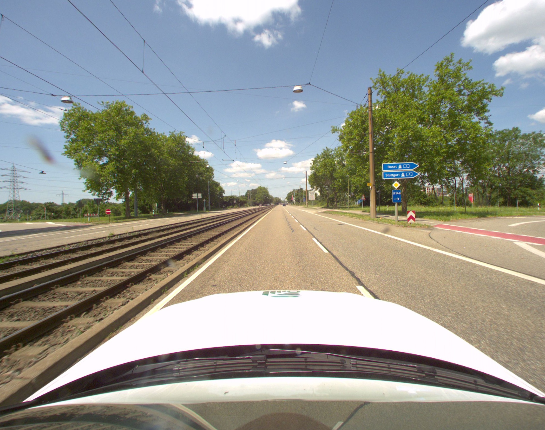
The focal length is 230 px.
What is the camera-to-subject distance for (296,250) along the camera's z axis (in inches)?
300

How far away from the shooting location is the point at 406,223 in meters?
15.1

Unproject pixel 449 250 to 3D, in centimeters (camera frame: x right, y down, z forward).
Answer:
(547, 108, 714)

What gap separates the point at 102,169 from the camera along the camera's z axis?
3200 centimetres

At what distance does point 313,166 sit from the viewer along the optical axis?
5143cm

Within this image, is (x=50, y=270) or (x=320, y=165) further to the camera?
(x=320, y=165)

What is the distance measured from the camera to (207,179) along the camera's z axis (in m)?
69.0

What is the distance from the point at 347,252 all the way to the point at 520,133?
55.8 meters

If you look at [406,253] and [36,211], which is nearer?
[406,253]

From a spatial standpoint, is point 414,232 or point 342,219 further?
point 342,219

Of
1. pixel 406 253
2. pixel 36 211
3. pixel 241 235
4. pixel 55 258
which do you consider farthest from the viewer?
pixel 36 211

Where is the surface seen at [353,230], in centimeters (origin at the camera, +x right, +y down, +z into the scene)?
(441, 83, 1264)

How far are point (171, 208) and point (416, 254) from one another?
67429mm

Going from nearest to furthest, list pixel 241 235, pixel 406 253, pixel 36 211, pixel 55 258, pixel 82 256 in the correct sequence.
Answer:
pixel 406 253, pixel 82 256, pixel 55 258, pixel 241 235, pixel 36 211

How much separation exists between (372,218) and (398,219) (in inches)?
78.5

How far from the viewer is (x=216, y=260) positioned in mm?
6379

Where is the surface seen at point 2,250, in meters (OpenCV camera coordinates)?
(-10.88, 1.41, 9.78)

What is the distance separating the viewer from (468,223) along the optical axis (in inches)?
609

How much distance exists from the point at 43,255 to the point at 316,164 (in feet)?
161

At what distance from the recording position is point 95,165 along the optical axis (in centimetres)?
3164

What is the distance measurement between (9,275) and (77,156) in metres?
35.3

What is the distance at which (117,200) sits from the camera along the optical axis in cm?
4485

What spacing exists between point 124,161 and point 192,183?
3437cm
